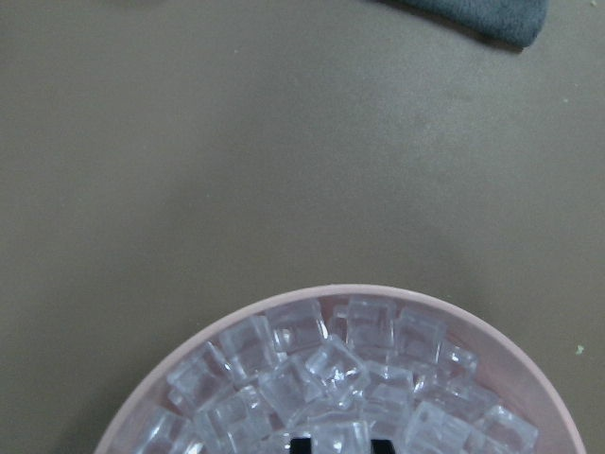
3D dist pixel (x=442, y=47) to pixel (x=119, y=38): 19.3 centimetres.
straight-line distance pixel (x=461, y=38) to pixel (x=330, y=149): 11.0 centimetres.
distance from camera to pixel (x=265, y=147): 25.8 centimetres.
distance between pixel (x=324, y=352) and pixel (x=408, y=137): 14.1 centimetres.
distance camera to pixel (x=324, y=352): 20.2 centimetres.
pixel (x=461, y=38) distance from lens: 27.2 centimetres.
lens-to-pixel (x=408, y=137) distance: 26.8 centimetres.
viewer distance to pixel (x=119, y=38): 25.0 centimetres.
